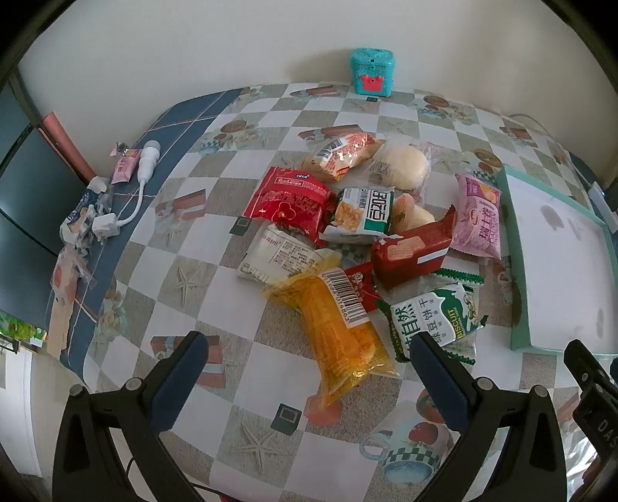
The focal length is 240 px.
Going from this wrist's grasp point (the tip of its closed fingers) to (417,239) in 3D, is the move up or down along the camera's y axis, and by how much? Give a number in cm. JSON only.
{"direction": "up", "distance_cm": 5.5}

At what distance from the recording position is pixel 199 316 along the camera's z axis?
0.22m

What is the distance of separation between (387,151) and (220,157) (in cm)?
24.8

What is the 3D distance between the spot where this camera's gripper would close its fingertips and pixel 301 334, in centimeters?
7.2

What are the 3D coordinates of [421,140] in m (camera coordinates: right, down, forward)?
(0.167, -0.182, 0.284)

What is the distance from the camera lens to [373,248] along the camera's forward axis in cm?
17.6

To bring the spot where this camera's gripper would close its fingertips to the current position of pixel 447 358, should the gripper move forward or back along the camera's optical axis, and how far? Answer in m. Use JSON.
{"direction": "back", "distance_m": 0.054}

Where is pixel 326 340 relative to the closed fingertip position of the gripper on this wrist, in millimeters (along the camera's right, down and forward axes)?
(12, 15, 21)

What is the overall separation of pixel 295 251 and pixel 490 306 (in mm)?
200

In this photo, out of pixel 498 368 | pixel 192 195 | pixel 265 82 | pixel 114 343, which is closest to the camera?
pixel 498 368

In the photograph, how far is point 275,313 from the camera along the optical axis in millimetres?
209

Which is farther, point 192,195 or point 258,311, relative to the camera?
point 192,195

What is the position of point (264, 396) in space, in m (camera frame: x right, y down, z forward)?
(-0.037, 0.111, 0.178)

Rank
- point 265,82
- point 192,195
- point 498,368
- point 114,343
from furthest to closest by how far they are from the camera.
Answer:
point 265,82
point 192,195
point 114,343
point 498,368

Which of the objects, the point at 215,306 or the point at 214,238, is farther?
the point at 214,238

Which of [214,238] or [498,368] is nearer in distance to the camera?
[498,368]

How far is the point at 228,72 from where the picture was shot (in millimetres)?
424

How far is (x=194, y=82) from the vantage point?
45.2cm

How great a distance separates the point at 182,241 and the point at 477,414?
1.012 ft

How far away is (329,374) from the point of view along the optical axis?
145 millimetres

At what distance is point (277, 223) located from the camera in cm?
22.6

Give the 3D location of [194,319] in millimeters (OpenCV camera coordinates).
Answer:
(-115, 55, 217)

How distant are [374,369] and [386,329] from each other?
0.164 feet

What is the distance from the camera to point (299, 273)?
0.648 feet

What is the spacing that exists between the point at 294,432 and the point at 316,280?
127 millimetres

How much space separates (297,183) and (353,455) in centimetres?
24.8

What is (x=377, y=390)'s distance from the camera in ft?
0.55
